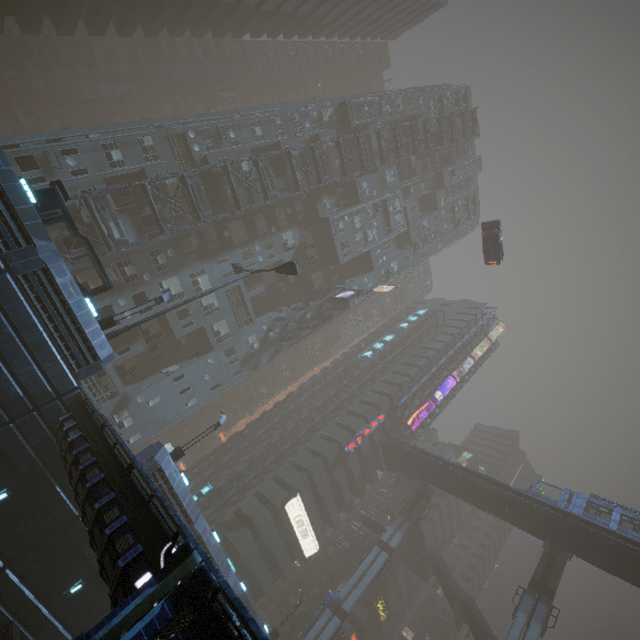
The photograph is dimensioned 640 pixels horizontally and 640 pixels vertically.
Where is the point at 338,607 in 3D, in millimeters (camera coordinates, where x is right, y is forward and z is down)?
(2033, 39097, 32642)

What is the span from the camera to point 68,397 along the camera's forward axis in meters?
16.3

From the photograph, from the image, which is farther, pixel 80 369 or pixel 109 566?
pixel 80 369

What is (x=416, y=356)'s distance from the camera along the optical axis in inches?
2530

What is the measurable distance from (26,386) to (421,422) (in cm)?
5263

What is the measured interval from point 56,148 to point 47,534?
26.2 m

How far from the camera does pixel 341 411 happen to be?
54.3 meters

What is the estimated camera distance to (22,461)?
15332 millimetres

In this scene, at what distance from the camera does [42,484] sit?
15.9 metres

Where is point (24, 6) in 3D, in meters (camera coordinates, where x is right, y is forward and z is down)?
(-24.99, 29.49, -26.52)

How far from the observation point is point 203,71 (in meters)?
62.1

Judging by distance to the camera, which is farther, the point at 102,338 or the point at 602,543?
the point at 602,543

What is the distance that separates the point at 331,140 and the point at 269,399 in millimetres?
50780

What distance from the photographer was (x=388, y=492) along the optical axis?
65404mm

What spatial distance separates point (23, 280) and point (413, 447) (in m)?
47.6

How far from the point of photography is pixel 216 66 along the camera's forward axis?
63.6m

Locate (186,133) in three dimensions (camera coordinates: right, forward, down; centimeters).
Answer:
(-1240, 3262, -1733)

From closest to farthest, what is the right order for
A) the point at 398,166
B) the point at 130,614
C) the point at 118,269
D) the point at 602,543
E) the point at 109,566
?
the point at 130,614 → the point at 109,566 → the point at 118,269 → the point at 602,543 → the point at 398,166

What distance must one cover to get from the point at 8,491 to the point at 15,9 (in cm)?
4118

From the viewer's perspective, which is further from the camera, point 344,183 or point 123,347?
point 344,183

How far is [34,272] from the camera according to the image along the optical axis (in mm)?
15478

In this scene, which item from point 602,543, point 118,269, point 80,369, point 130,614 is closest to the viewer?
point 130,614

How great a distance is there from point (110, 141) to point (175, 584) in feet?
107
